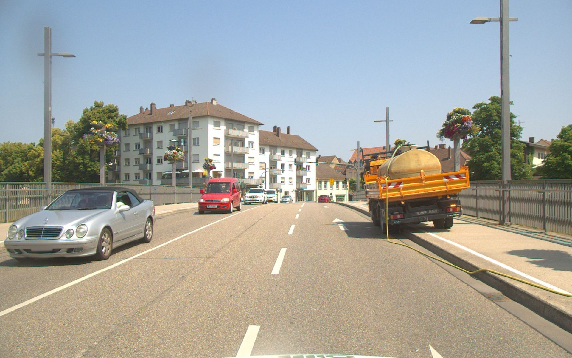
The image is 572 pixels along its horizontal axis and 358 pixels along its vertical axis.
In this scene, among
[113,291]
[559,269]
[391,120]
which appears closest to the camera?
[113,291]

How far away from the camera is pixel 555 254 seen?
8659 millimetres

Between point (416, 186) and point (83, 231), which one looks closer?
point (83, 231)

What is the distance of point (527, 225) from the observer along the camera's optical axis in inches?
546

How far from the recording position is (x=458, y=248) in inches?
384

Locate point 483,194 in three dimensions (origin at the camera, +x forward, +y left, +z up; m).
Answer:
(16.70, -6.70, -0.62)

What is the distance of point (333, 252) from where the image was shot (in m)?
10.1

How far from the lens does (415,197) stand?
13.1 meters

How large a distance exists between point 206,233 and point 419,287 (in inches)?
318

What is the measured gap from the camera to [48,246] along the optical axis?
29.9 ft

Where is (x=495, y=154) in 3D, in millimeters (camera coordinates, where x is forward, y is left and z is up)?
(56725, -24205, 2388)

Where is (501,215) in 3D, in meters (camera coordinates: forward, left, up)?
(15.19, -6.65, -1.19)

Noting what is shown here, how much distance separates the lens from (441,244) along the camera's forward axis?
10373mm

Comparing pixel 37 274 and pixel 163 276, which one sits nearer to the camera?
pixel 163 276

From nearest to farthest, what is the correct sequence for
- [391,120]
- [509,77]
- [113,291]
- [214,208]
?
[113,291] < [509,77] < [214,208] < [391,120]

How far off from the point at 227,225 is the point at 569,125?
188 ft

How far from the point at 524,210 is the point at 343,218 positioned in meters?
7.68

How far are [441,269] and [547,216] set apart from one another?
5.55 m

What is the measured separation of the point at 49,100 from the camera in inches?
730

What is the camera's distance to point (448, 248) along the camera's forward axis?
977cm

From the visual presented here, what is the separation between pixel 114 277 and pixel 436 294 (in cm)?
485

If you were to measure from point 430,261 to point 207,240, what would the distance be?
18.7 feet

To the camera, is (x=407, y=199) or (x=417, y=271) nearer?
(x=417, y=271)
